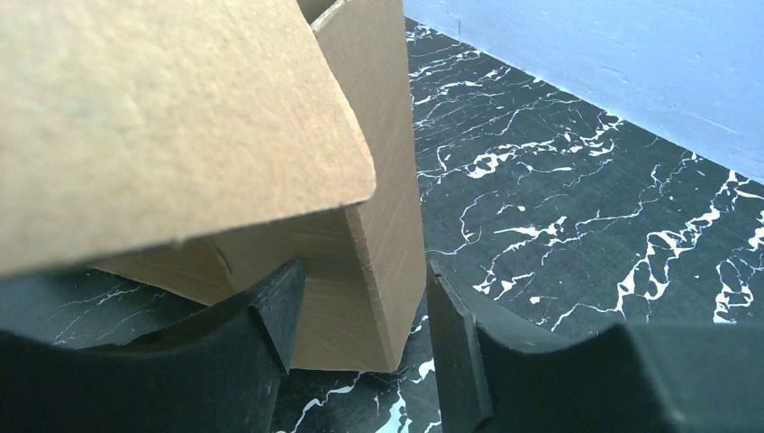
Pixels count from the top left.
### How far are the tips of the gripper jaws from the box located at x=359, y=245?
0.011 metres

